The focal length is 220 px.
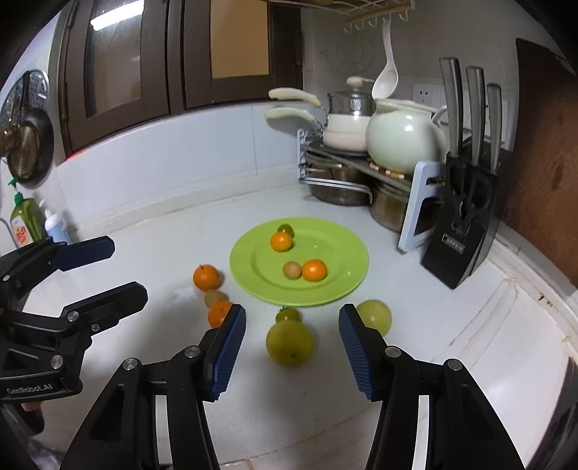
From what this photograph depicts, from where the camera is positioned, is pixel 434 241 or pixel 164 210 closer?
pixel 434 241

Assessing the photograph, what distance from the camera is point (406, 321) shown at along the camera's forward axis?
0.257 m

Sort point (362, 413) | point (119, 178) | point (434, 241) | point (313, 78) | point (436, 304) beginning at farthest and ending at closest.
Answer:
point (313, 78) > point (119, 178) > point (434, 241) > point (436, 304) > point (362, 413)

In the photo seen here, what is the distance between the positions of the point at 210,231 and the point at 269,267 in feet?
0.607

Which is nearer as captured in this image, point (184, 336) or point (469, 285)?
point (184, 336)

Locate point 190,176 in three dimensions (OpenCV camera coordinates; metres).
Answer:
(-0.272, -0.191, 0.528)

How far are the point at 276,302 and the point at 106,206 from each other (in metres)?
0.558

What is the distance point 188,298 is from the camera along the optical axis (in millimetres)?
301

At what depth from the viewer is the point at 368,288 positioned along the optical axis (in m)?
0.310

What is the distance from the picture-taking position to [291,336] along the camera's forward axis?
0.668 feet

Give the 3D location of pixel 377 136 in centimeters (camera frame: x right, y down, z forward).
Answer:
(14.5, -19.1, 32.6)

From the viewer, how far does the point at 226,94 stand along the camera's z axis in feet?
1.626

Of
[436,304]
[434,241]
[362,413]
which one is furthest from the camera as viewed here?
[434,241]

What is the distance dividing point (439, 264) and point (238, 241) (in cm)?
34.5

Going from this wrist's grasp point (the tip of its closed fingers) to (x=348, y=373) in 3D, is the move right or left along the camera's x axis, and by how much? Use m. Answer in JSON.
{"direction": "right", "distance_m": 0.059}

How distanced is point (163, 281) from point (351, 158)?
16.95 inches

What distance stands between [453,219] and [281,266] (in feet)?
0.924

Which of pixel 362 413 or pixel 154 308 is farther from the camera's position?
pixel 154 308

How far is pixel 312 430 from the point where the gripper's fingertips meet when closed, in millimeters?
140

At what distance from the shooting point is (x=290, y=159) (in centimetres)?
62.2

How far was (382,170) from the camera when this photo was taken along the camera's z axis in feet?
1.173

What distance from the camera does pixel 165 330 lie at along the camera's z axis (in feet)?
0.826

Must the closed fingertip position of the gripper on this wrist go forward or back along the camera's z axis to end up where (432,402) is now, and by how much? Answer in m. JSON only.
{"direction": "back", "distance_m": 0.073}

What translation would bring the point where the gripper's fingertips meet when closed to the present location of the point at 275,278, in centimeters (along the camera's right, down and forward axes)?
(-2.5, 0.8, 19.6)

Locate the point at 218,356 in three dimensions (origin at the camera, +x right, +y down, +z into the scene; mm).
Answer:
(-28, 41, 75)

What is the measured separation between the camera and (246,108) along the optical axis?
19.22 inches

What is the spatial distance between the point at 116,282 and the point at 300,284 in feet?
1.129
